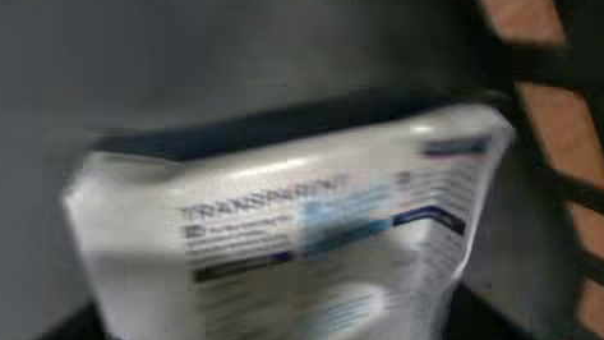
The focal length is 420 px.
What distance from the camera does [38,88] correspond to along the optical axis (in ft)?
0.31

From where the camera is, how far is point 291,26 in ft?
0.35

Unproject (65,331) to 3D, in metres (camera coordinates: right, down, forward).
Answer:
(-0.040, 0.028, 0.070)

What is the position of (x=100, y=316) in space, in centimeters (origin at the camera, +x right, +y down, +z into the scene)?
(-3.7, 2.7, 7.6)

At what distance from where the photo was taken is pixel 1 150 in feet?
0.32

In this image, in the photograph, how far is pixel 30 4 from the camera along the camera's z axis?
8.8 cm

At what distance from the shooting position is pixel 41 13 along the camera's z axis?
8.9 cm

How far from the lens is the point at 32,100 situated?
0.10 m

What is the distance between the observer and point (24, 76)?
9.3 cm

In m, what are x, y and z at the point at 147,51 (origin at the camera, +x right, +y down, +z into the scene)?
(-0.038, -0.029, 0.099)

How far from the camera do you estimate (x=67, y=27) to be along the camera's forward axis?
9.1 cm

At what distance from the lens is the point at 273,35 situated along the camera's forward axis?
10.6 centimetres
